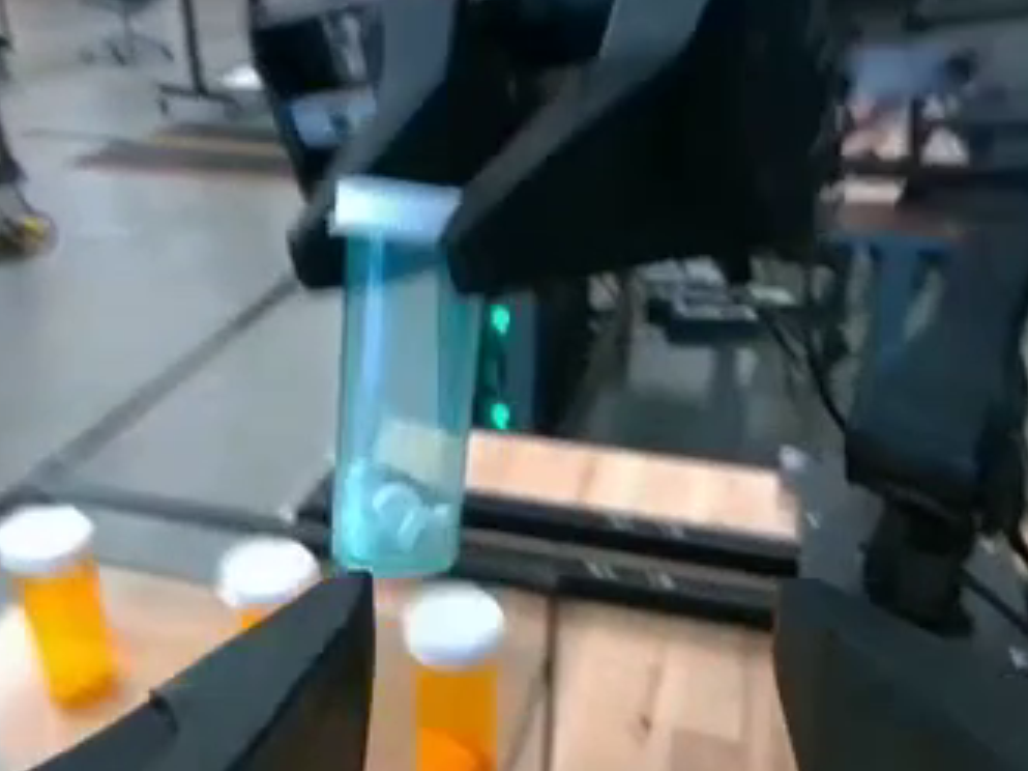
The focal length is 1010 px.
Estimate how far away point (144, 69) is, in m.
5.975
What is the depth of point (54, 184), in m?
4.428
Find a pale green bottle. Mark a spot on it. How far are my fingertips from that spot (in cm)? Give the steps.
Where the fingertips would meet: pixel (596, 626), depth ≈ 11.0 cm
Pale green bottle: pixel (399, 396), depth ≈ 15.9 cm
Forward = object depth - fingertip depth = 15.9 - 11.0 = 4.9 cm
Right of the fingertips ≈ -2.7 cm
Down from the fingertips ≈ -2.7 cm
Distance = √(forward² + right² + down²) = √(4.9² + (-2.7)² + (-2.7)²) = 6.2 cm
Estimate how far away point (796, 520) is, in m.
0.660
